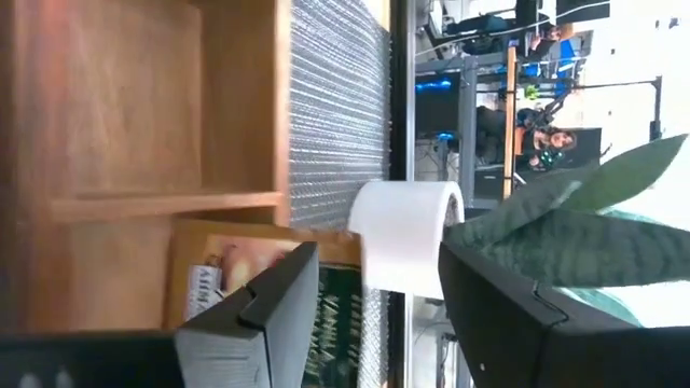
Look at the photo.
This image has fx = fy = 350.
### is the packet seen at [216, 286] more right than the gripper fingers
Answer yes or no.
no

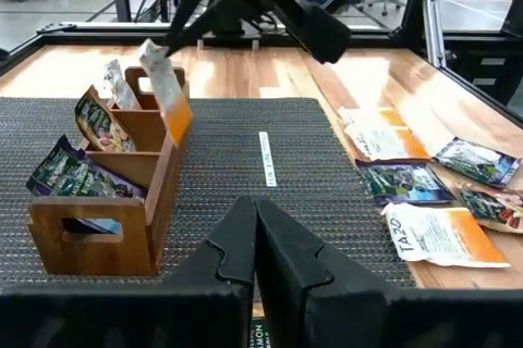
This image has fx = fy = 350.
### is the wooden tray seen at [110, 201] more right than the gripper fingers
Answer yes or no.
no

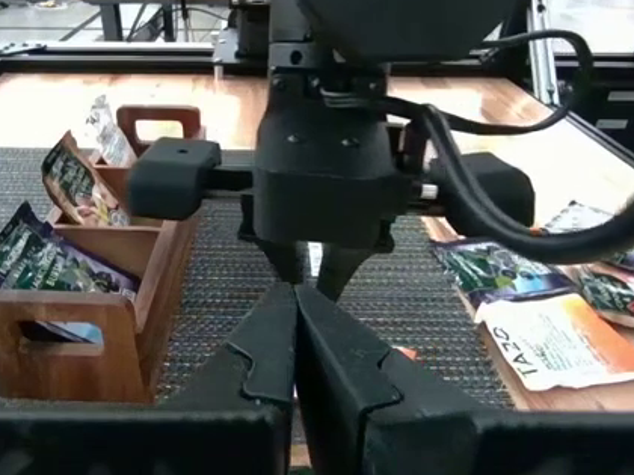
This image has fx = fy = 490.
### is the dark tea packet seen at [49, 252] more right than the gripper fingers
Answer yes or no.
no

